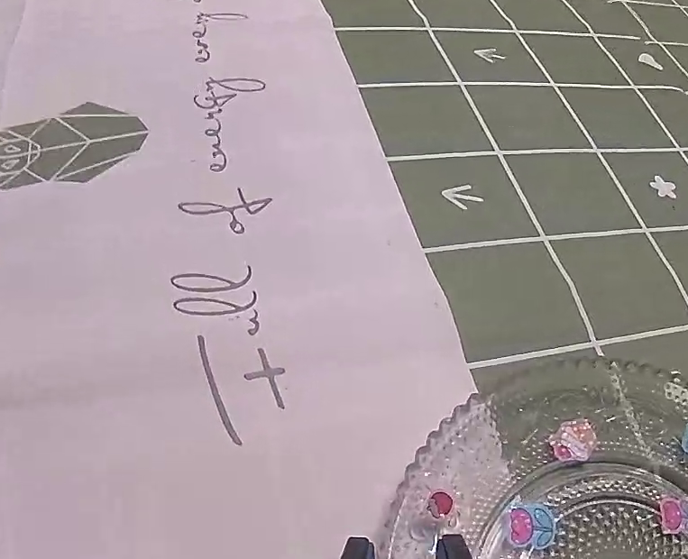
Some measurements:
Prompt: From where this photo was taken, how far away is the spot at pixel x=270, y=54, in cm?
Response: 29 centimeters, roughly.

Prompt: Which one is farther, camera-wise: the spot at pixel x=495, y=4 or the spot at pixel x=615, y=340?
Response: The spot at pixel x=495, y=4 is deeper.

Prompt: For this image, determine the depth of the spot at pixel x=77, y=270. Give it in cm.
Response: Its depth is about 21 centimeters.

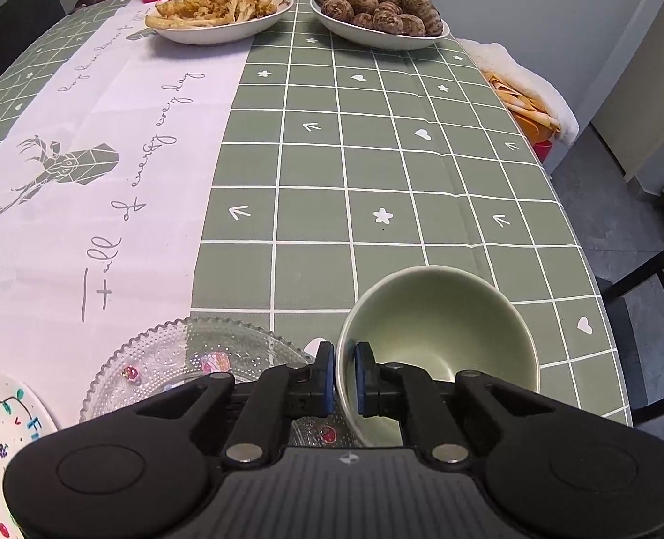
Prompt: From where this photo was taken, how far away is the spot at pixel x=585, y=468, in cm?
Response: 4 centimeters, roughly.

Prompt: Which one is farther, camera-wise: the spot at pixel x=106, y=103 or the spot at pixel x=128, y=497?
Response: The spot at pixel x=106, y=103 is deeper.

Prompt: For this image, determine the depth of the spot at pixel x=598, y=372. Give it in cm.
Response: Its depth is about 19 centimeters.

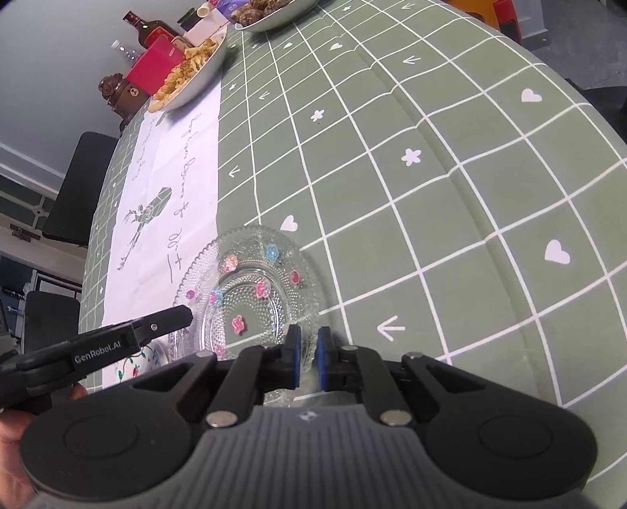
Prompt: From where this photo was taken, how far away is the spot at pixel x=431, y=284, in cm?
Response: 15 centimeters, roughly.

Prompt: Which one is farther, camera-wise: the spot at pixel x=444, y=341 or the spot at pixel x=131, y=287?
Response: The spot at pixel x=131, y=287 is deeper.

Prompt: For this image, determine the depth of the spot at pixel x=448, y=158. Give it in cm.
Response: Its depth is about 16 centimeters.

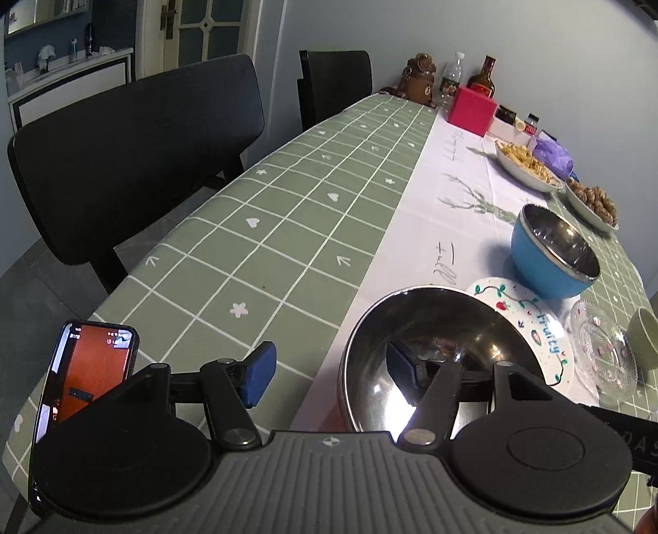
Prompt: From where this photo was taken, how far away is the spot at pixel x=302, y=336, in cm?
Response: 22 centimeters, roughly.

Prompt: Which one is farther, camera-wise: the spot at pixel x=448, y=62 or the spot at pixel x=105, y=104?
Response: The spot at pixel x=448, y=62 is deeper.

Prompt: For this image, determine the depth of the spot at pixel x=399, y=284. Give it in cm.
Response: Its depth is about 27 centimeters.

